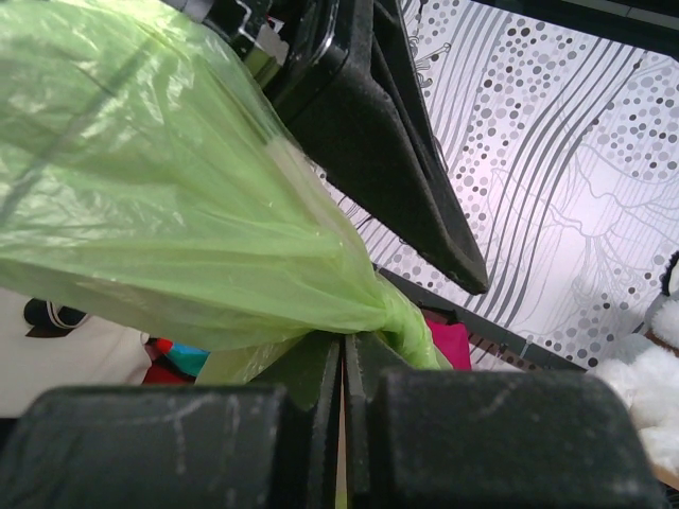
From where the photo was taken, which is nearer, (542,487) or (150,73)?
(542,487)

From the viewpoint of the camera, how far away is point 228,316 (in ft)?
0.31

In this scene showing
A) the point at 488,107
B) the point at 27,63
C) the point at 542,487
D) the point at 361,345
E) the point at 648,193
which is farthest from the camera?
the point at 488,107

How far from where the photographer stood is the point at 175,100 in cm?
7.9

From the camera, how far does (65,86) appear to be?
7.3 cm

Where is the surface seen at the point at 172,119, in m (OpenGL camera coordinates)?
(-0.032, 0.027, -0.079)

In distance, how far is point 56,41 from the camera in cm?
7.2

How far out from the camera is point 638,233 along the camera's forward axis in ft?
2.06

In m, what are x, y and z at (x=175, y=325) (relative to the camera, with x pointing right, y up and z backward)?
(-0.038, -0.015, -0.095)

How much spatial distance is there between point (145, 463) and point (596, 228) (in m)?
0.75

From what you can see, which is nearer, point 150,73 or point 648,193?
point 150,73

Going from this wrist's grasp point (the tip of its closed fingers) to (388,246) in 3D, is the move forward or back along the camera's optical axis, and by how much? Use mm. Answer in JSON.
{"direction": "forward", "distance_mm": 595}

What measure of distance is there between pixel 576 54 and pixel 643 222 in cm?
29.5

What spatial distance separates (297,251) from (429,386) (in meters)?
0.06

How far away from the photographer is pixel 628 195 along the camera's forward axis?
63.5cm

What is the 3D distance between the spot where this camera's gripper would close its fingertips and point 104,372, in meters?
0.49

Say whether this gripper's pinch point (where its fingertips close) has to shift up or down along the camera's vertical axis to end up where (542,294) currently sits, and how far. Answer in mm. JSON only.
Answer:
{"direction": "down", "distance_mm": 36}

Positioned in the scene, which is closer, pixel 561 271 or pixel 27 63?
pixel 27 63

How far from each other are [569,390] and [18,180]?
0.09 m

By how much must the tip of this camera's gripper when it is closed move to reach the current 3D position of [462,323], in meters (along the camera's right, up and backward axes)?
(0.180, -0.076, -0.463)

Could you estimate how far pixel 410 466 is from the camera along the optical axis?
3.0 cm

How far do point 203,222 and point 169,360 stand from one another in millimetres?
621

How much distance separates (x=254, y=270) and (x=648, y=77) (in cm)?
79.6

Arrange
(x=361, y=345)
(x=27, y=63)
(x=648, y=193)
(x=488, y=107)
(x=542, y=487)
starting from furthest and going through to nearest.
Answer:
(x=488, y=107), (x=648, y=193), (x=361, y=345), (x=27, y=63), (x=542, y=487)

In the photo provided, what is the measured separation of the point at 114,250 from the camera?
7.9cm

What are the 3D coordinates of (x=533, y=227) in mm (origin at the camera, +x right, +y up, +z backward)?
(315, 54, -674)

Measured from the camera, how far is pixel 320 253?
9.7 cm
